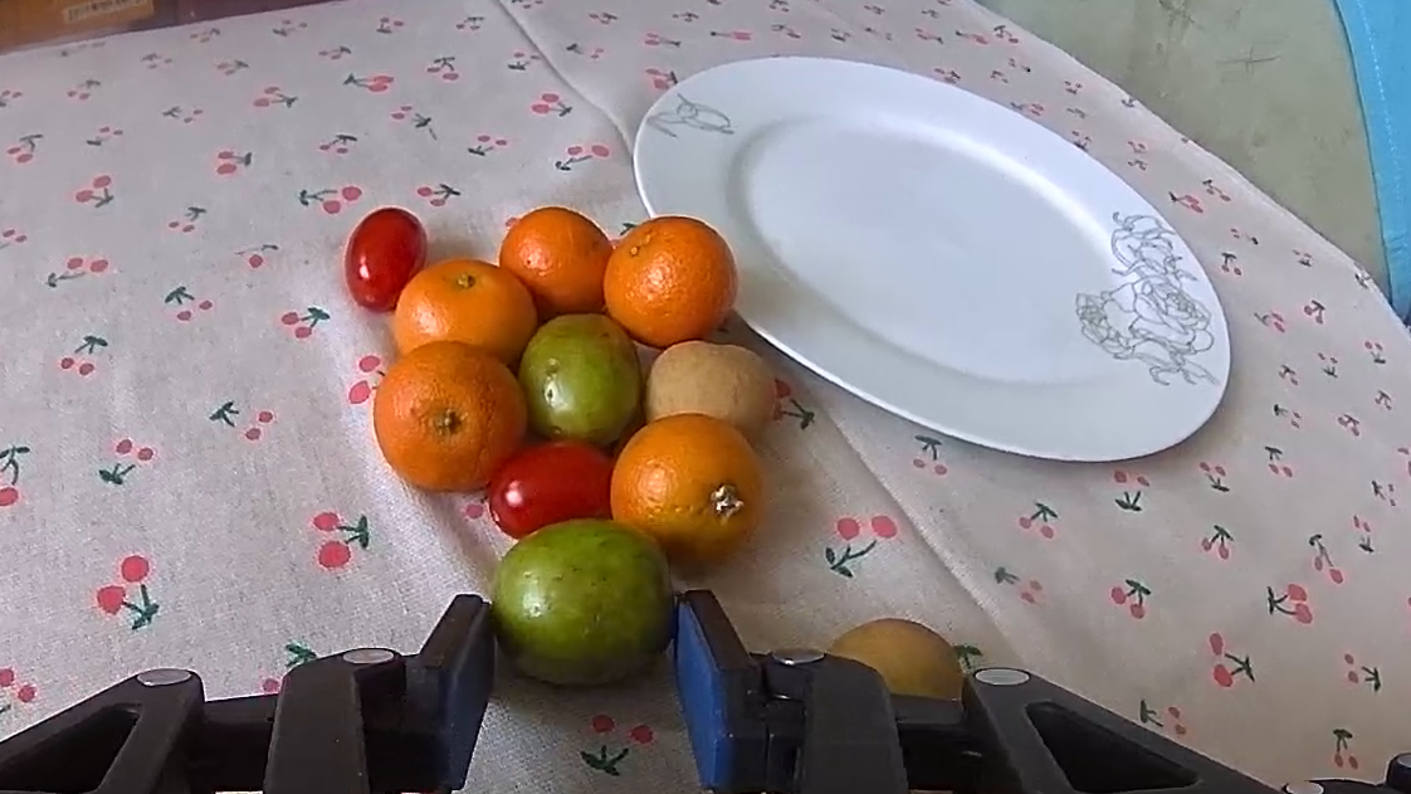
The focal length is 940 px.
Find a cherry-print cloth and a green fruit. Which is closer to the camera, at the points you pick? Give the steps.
Cherry-print cloth: at (34, 430), depth ≈ 19.1 cm
Green fruit: at (579, 595), depth ≈ 15.3 cm
Comparison: 15.3 < 19.1
Answer: green fruit
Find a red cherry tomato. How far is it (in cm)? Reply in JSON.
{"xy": [384, 254], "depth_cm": 22.8}
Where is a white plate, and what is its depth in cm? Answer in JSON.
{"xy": [928, 249], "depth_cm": 27.7}
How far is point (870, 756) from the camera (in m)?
0.08
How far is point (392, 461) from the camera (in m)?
0.19
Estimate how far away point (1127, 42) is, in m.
0.41
